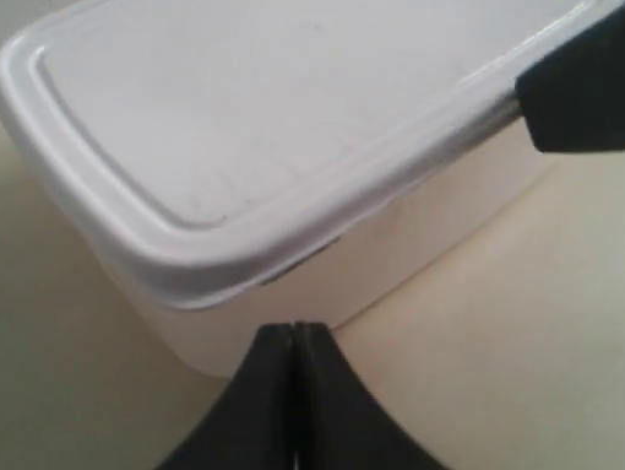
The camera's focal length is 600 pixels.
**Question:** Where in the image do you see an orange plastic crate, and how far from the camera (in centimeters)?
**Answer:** I can't answer that: there isn't an orange plastic crate in the photo.

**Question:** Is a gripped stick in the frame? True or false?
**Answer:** false

